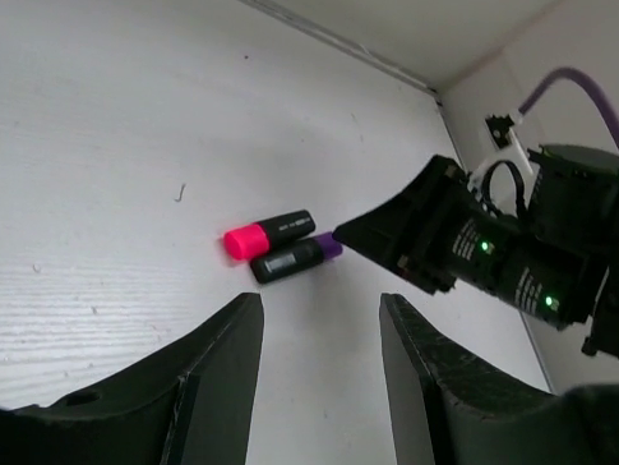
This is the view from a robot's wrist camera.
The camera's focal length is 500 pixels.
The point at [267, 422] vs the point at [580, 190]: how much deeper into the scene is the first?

6.6 centimetres

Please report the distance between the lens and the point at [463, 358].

9.1 centimetres

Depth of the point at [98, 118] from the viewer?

38.2 centimetres

